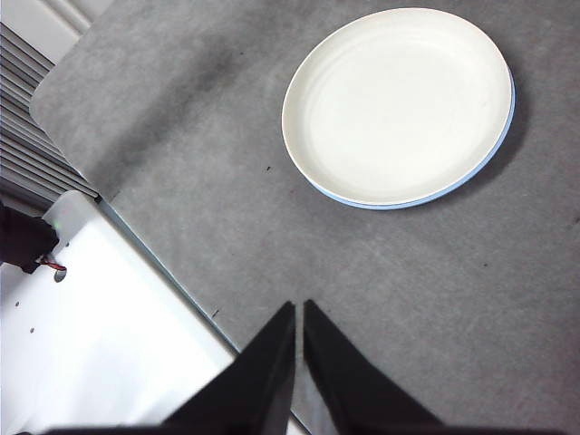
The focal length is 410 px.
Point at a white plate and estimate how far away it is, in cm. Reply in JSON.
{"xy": [396, 101], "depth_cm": 39.4}
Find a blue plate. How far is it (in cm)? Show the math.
Position in the image: (493, 150)
Edges: (295, 165), (500, 51)
Apparent size = √((500 - 295)² + (165 - 51)²) = 235 px
Real size ≈ 20.0 cm
Distance from the camera = focal length · real size / apparent size = 410 · 20.0 / 235 = 34.9 cm
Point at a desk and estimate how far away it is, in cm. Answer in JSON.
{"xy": [435, 290], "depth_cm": 32.2}
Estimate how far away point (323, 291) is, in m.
0.358
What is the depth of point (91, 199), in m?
0.525
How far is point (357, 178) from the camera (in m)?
0.377
